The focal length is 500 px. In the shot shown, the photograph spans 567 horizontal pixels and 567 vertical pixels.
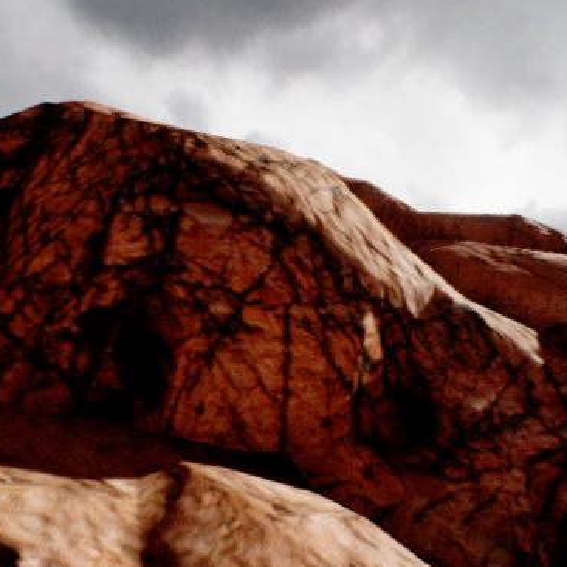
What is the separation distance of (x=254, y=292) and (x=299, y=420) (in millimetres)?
2366

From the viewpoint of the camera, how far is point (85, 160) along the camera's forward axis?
31.5 feet

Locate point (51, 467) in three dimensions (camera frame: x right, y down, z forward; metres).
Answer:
(-2.97, 2.36, 6.19)

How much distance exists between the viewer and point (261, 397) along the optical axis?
27.3ft

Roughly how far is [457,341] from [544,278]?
746cm

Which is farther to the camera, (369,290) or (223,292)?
(369,290)

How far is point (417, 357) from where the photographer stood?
394 inches

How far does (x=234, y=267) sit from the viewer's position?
8649 millimetres

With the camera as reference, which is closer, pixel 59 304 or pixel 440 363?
pixel 59 304

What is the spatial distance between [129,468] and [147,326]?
93.7 inches

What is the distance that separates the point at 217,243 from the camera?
873 cm

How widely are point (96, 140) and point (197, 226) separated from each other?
9.85 ft

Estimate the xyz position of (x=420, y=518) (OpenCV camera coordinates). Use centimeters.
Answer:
(237, 408, 836)

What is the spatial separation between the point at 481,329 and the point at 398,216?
1327 centimetres

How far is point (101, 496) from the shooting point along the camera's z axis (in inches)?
235

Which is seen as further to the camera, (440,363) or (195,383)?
(440,363)

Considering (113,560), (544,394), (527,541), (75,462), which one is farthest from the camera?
(544,394)

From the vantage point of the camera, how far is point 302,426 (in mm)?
8512

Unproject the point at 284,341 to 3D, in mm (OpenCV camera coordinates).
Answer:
(8, 1014, 8452)

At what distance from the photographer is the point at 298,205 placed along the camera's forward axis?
9569mm

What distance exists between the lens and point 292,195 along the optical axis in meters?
9.70

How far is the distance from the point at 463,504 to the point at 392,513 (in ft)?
4.44

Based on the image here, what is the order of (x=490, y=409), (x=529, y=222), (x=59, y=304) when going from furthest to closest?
(x=529, y=222) → (x=490, y=409) → (x=59, y=304)
